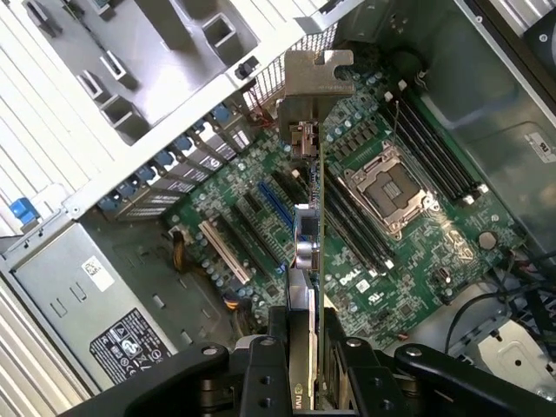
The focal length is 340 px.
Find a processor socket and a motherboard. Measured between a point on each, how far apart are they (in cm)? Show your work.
Processor socket: at (385, 187), depth: about 39.5 cm
Motherboard: at (418, 228), depth: about 39.6 cm
Gap across the image: about 6.1 cm
Depth gap = 39.6 - 39.5 = 0.1 cm
Total distance = sqrt(gap across the image^2 + depth gap^2) = sqrt(6.1^2 + 0.1^2) = 6.1 cm
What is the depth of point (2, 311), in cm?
42.5
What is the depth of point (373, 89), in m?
0.396
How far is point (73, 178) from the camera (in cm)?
42.7
